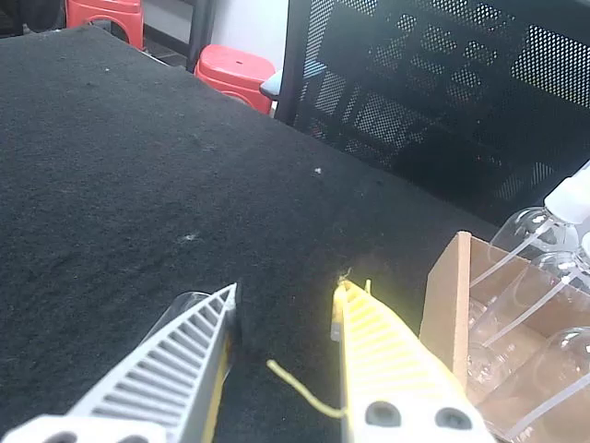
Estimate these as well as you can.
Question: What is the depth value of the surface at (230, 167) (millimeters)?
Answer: About 341 mm.

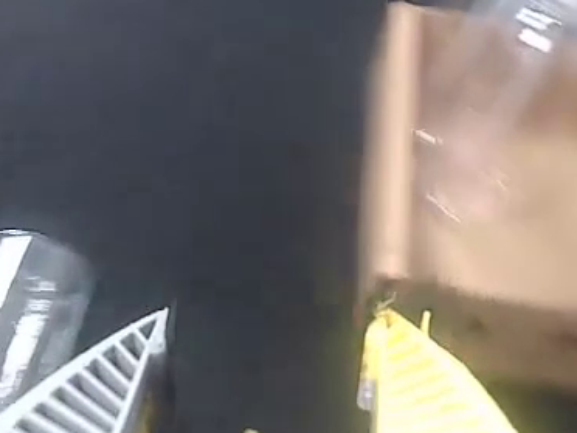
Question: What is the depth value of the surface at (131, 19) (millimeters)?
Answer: About 368 mm.

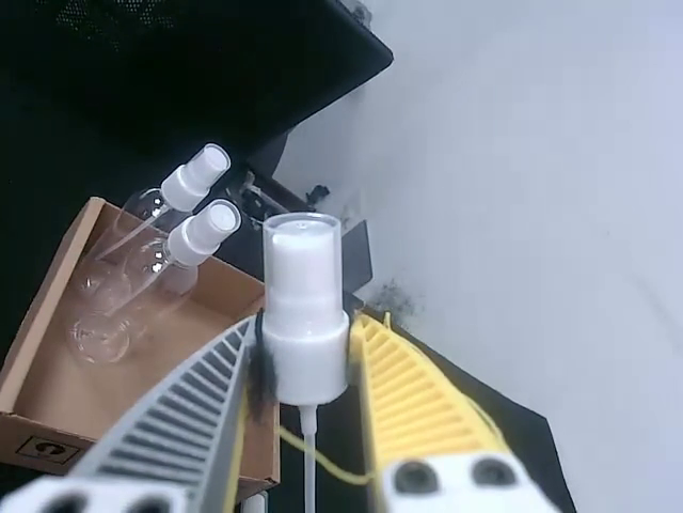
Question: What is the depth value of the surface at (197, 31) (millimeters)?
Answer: About 473 mm.

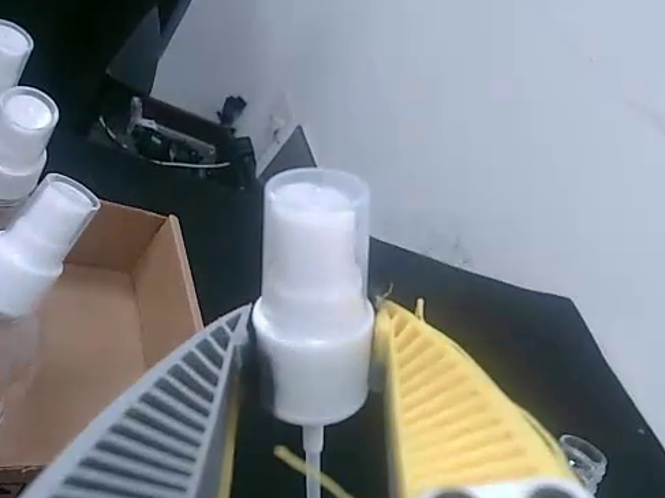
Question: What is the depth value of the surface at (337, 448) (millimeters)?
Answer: About 402 mm.

